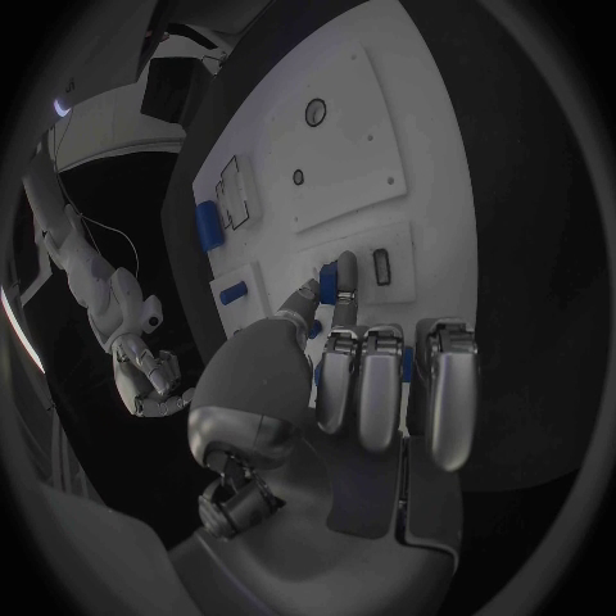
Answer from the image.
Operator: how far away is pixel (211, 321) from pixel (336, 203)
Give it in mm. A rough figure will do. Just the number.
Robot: 390
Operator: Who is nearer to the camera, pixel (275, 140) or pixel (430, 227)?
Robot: pixel (430, 227)
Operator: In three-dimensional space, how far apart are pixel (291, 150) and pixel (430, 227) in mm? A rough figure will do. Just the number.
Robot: 132
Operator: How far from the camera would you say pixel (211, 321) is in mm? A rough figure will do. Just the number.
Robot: 396
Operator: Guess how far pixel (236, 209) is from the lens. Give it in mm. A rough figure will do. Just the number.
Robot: 190
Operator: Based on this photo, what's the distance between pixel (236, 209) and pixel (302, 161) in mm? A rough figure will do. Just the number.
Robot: 99
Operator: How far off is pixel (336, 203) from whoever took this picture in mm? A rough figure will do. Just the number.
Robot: 134
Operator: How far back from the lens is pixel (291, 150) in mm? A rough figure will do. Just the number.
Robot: 139
